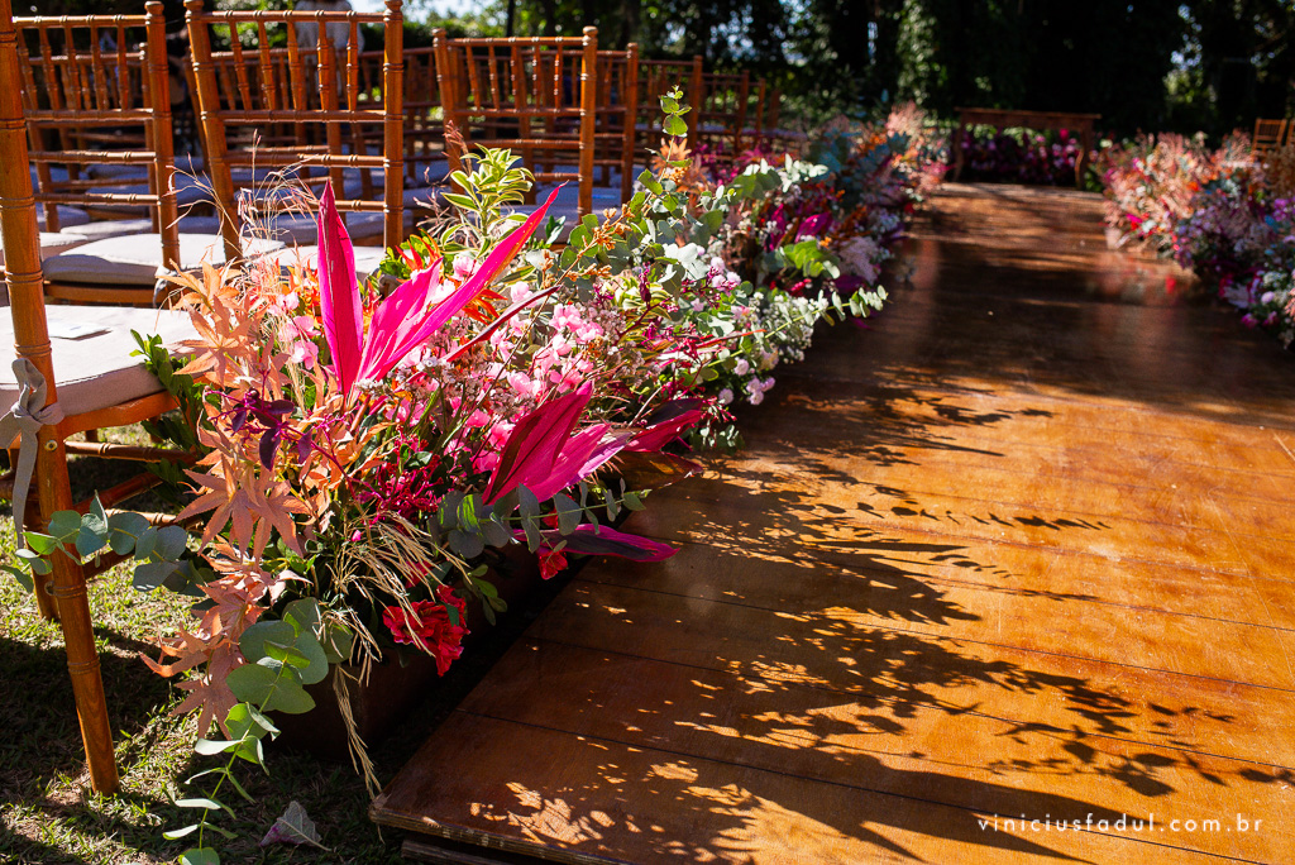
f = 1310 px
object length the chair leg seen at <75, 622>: 44 cm.
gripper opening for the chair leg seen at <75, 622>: 3 cm.
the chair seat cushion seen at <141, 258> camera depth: 236 cm.
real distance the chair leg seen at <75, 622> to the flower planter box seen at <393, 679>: 38 cm.
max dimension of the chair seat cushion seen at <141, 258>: 42 cm.
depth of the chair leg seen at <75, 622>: 156 cm.
